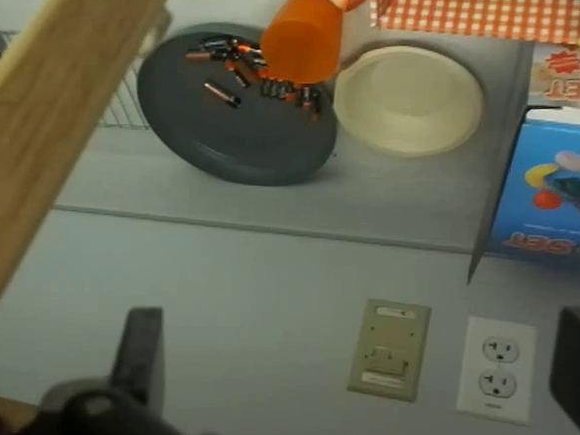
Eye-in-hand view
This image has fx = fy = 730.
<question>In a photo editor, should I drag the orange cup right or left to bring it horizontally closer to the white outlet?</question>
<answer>Right</answer>
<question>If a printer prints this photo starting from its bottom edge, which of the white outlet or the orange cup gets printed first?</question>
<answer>The white outlet</answer>
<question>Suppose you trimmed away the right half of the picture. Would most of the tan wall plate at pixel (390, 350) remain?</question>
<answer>No</answer>
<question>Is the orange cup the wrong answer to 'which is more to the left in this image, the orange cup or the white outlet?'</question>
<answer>No</answer>
